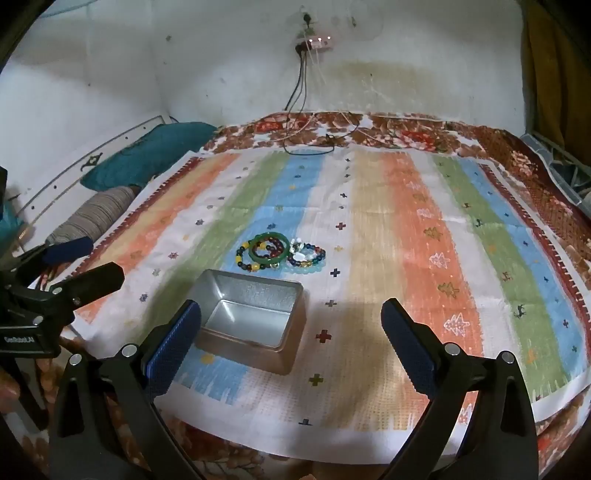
Seen from the camera, the spot at (136,250) lies at a depth of 457 mm.
The depth of the spot at (381,372) is 217 mm.
Looking through the camera, the spot at (149,165) is about 755 mm away.
The estimated distance from the spot at (149,165) to the spot at (191,99) is 589 mm.
From the lens, the spot at (201,84) is about 966 mm away.
From where the picture was taken, the spot at (446,357) is about 60 mm away.
